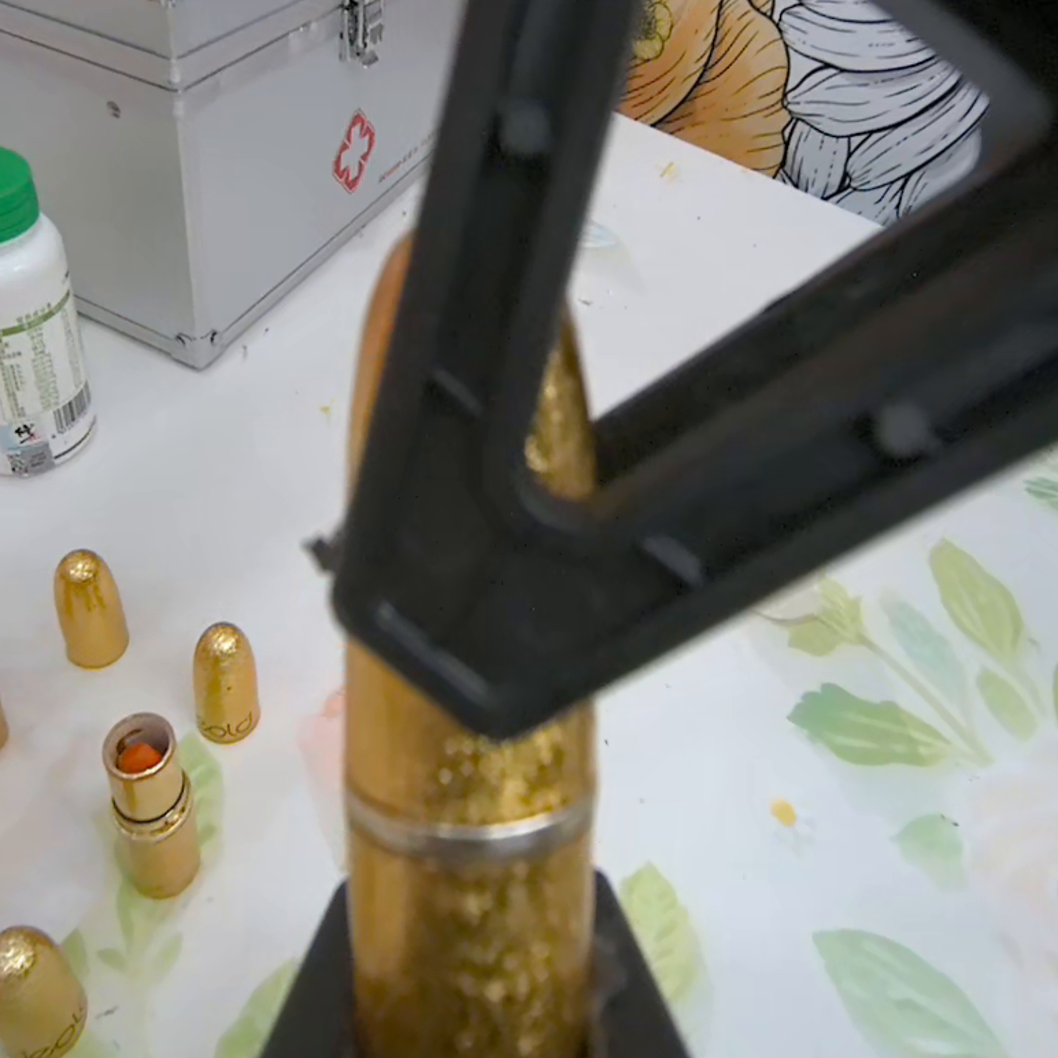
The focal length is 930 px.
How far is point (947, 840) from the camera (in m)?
0.293
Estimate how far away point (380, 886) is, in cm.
6.9
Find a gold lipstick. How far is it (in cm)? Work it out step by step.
Location: (447, 1027)
Edge pixels: (352, 950), (589, 950)
Apparent size = 589 − 352 = 237 px
Actual size ≈ 1.8 cm
Distance from the camera = focal length × actual size ÷ apparent size = 930 × 1.8 ÷ 237 = 7.1 cm
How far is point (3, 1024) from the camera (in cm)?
21.2
